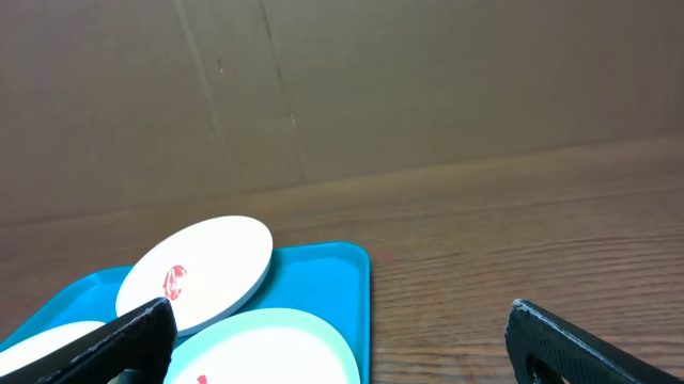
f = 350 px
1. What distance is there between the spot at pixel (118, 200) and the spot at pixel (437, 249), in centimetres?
about 66.4 cm
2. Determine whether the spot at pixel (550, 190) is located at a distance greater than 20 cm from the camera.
yes
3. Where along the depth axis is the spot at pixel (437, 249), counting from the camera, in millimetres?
about 397 mm
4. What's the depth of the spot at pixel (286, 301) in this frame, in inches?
about 14.5 in
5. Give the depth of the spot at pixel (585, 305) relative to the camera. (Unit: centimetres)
about 29.2 cm
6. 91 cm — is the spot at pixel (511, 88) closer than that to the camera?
yes
